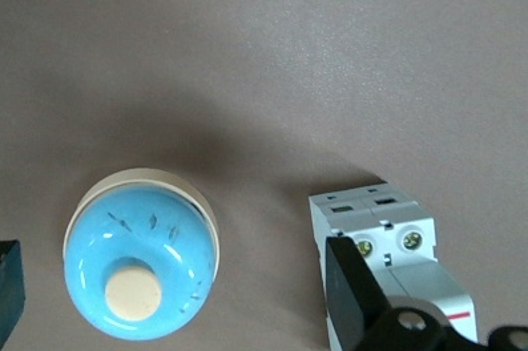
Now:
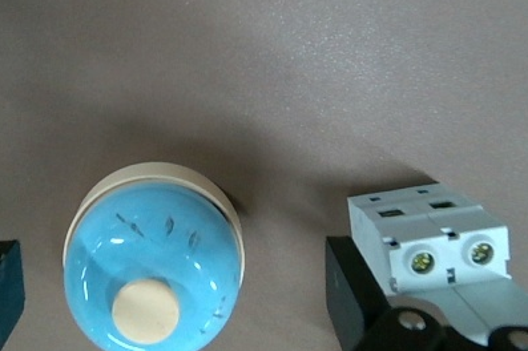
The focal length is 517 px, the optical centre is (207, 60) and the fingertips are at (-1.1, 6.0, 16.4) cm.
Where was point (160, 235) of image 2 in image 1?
[145, 230]
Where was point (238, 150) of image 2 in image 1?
[214, 155]
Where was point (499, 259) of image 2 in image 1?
[427, 246]
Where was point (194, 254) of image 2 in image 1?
[174, 245]
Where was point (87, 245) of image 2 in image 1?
[83, 240]
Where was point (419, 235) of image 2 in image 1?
[361, 227]
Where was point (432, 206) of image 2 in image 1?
[377, 203]
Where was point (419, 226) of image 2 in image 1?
[363, 219]
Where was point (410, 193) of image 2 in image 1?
[360, 192]
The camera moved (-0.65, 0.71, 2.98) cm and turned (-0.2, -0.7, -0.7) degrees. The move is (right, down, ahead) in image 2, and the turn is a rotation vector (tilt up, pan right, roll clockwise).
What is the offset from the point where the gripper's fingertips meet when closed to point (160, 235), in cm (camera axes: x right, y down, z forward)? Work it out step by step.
Match in image 1: (145, 230)
Lens distortion: small
Corrected for the turn = (145, 230) rotated by (0.2, 0.7, 0.7) degrees = (149, 227)
Disparity in x = 149 - 160 = -11 px
Pixels from centre = 149 - 207 = -58 px
Depth = (focal length · move right - pixels from centre · move ahead) / disparity = (517 · (-0.65) - (-58) · 2.98) / (-11) = (-336.05 - (-172.84)) / (-11) = -163.21 / (-11) = 14.8 cm
Right of the camera = (x - centre x) · depth / focal length = (160 - 207) · 14.8 / 517 = -1.3 cm
Down from the camera = (y - centre y) · depth / focal length = (235 - 60) · 14.8 / 517 = 5.0 cm
Offset = (right, down, depth) - fingertips = (-1.3, 5.0, 14.8) - (-1.1, 6.0, 16.4) = (-0.2, -1.0, -1.6) cm
Between the fingers? maybe
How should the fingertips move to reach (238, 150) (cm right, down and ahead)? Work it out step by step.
Match in image 1: (214, 155)
Lens distortion: small
Corrected for the turn = (214, 155) rotated by (0.2, 0.7, 0.7) degrees = (219, 153)
Disparity in x = 219 - 238 = -19 px
Pixels from centre = 219 - 207 = 12 px
Depth = (focal length · move right - pixels from centre · move ahead) / disparity = (517 · (-0.65) - 12 · 2.98) / (-19) = (-336.05 - 35.76) / (-19) = -371.81 / (-19) = 19.6 cm
Right of the camera = (x - centre x) · depth / focal length = (238 - 207) · 19.6 / 517 = 1.2 cm
Down from the camera = (y - centre y) · depth / focal length = (150 - 60) · 19.6 / 517 = 3.4 cm
Offset = (right, down, depth) - fingertips = (1.2, 3.4, 19.6) - (-1.1, 6.0, 16.4) = (2.3, -2.6, 3.2) cm
Between the fingers? no
